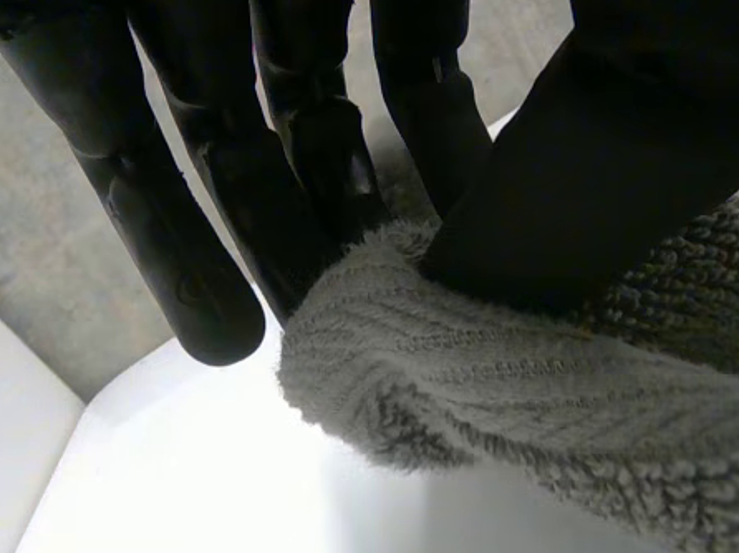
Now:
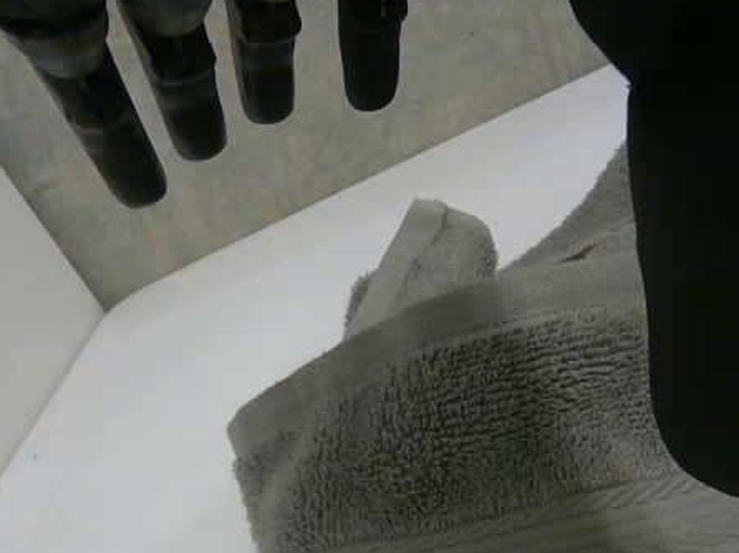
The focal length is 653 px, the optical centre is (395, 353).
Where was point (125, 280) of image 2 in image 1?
[102, 366]
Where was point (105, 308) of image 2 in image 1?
[84, 399]
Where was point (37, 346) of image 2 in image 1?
[9, 465]
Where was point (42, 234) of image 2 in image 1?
[5, 333]
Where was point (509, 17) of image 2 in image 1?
[472, 28]
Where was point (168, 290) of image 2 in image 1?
[147, 374]
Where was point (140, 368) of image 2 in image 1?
[119, 481]
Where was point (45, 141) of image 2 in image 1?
out of view
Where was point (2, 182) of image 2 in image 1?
out of view
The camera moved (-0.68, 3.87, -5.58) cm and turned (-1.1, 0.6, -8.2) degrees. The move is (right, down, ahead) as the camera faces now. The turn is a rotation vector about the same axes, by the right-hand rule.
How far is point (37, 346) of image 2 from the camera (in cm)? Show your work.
Same point in image 1: (9, 465)
Lens distortion: small
Corrected for the turn = (9, 465) rotated by (1.1, -0.6, 8.2) degrees = (-11, 396)
Shift in y = 396 - 346 = 50 px
Pixels from centre = 396 - 353 = 43 px
Depth = (focal length * move down - pixels from centre * move ahead) / shift = (653 * 3.87 - 43 * (-5.58)) / 50 = (2527.11 - (-239.94)) / 50 = 2767.05 / 50 = 55.3 cm
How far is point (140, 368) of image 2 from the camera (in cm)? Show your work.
Same point in image 1: (119, 481)
Lens distortion: small
Corrected for the turn = (119, 481) rotated by (1.1, -0.6, 8.2) degrees = (97, 427)
Shift in y = 427 - 368 = 59 px
Pixels from centre = 427 - 353 = 74 px
Depth = (focal length * move down - pixels from centre * move ahead) / shift = (653 * 3.87 - 74 * (-5.58)) / 59 = (2527.11 - (-412.92)) / 59 = 2940.03 / 59 = 49.8 cm
